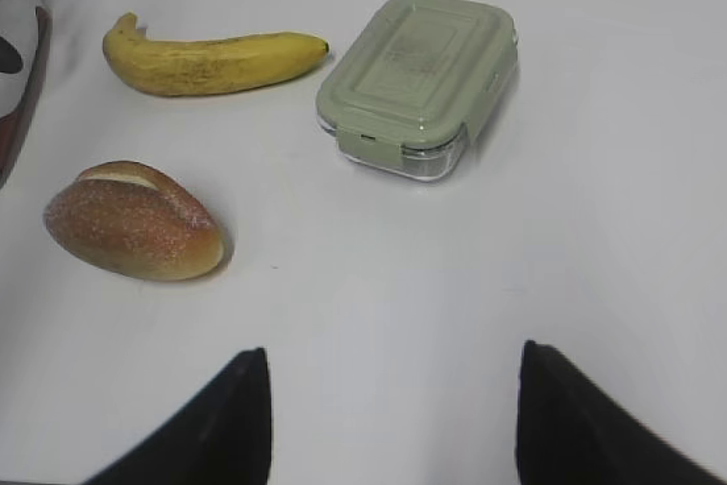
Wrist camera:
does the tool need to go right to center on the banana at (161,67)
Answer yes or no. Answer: no
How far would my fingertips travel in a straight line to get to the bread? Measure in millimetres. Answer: 303 millimeters
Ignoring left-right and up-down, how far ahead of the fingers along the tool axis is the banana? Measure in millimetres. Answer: 412 millimeters
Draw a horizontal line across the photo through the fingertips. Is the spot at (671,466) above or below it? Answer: below
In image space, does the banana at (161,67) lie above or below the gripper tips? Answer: above
